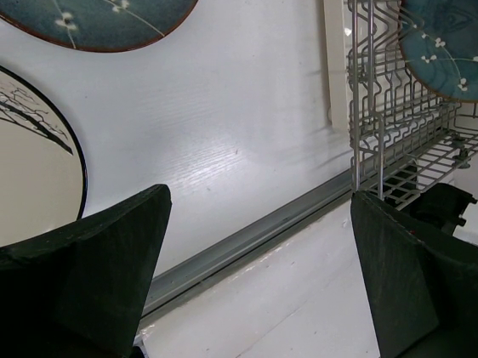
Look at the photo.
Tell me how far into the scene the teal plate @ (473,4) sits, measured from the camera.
0.420 m
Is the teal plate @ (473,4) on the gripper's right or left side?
right
